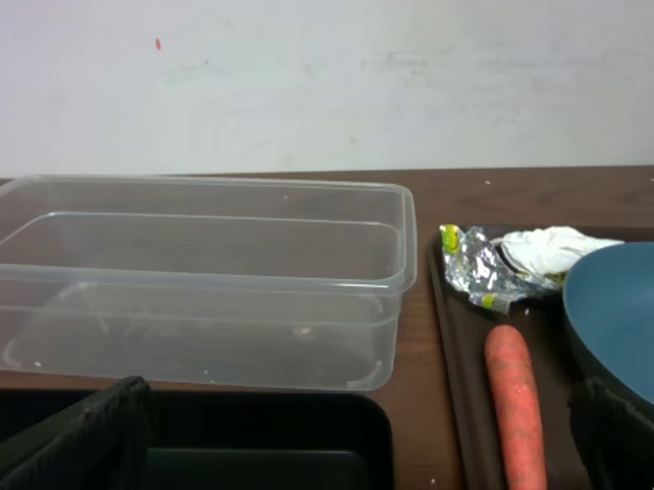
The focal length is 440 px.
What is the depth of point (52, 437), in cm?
6.6
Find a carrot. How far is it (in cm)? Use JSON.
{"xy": [506, 351], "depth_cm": 29.1}
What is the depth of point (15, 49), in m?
0.52
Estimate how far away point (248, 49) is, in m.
0.53
